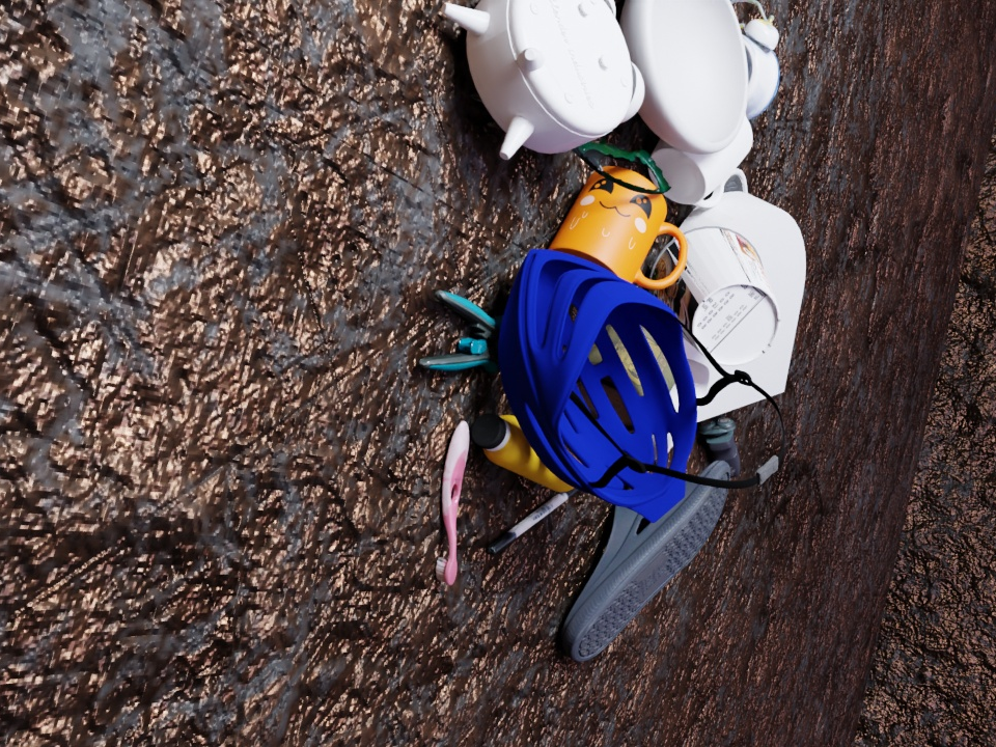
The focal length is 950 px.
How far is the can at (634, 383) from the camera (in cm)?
90.4
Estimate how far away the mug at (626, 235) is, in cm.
83.6
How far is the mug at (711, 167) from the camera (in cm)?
97.8
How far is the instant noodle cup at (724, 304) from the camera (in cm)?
94.8
